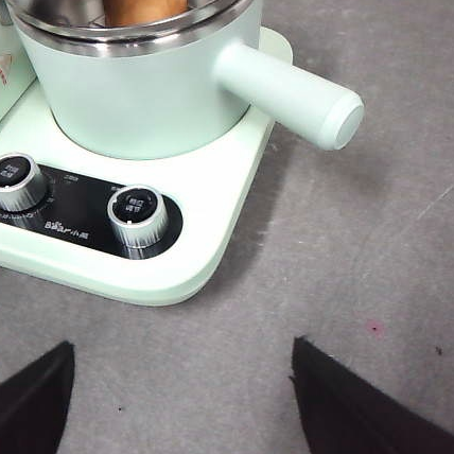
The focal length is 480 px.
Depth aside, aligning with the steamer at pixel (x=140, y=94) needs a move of 23 millimeters left and 51 millimeters up.
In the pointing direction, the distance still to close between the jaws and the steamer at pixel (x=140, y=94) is 184 millimeters.
